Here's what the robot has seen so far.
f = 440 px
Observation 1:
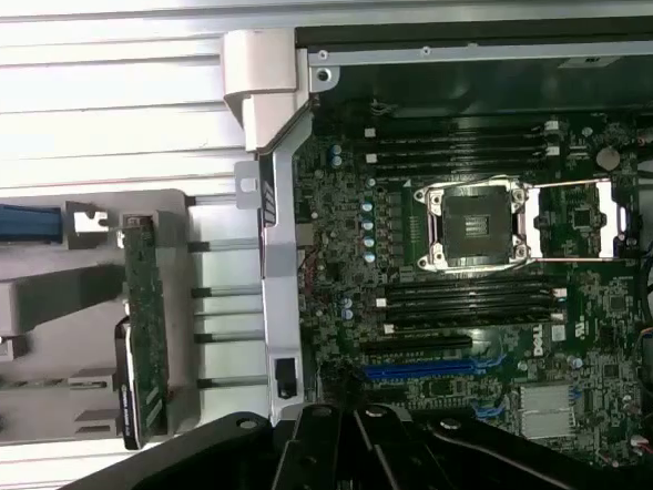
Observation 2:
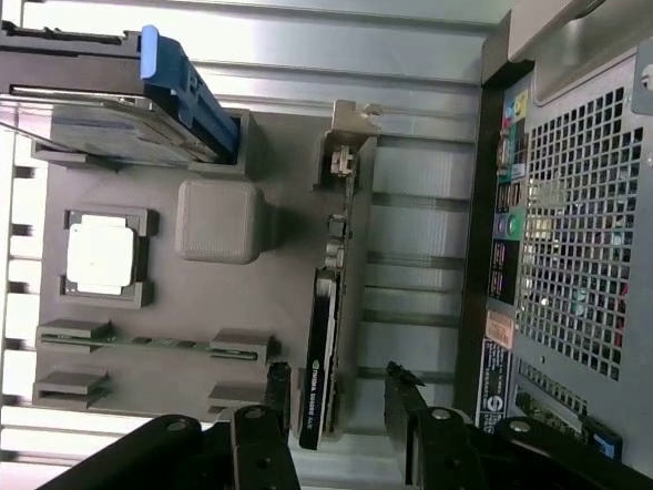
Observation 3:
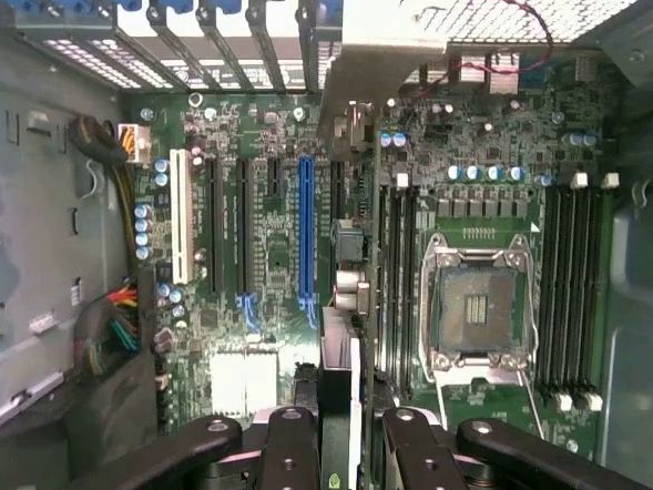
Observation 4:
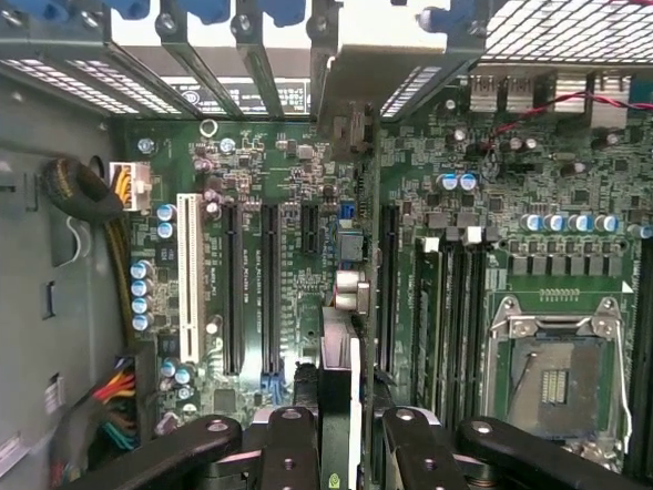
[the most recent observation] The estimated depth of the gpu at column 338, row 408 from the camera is 0.124 m.
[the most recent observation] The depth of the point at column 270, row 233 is 0.220 m.
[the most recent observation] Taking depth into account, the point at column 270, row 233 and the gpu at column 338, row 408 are 0.114 m apart.
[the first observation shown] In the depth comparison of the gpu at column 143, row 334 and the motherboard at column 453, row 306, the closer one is the gpu.
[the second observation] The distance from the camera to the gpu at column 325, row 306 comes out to 0.218 m.
